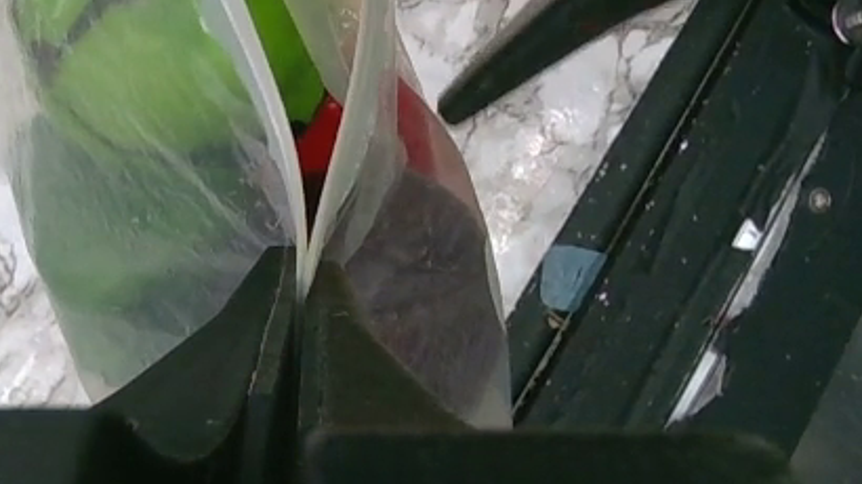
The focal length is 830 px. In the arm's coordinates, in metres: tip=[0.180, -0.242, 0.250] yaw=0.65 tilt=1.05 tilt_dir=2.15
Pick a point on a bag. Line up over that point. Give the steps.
Bag: at (204, 99)
Spot straight below the gripper: (263, 308)
Gap right in the picture ≈ -0.018 m
Gap up in the picture ≈ 0.034 m
Picture right, in the arm's axes = (cos(yaw), sin(yaw)) = (cos(0.65), sin(0.65)) = (0.796, 0.605)
Picture up, in the arm's axes = (-sin(yaw), cos(yaw)) = (-0.605, 0.796)
Move = gap right · picture right + gap up · picture up = -0.018 · (0.796, 0.605) + 0.034 · (-0.605, 0.796) = (-0.035, 0.016) m
Target = tip + move = (0.180, -0.242) + (-0.035, 0.016) = (0.145, -0.226) m
Distance to move = √((-0.035)² + 0.016²) = 0.038 m
Lined up to begin with (within 0.02 m)? 0.038 ≥ 0.02, so no
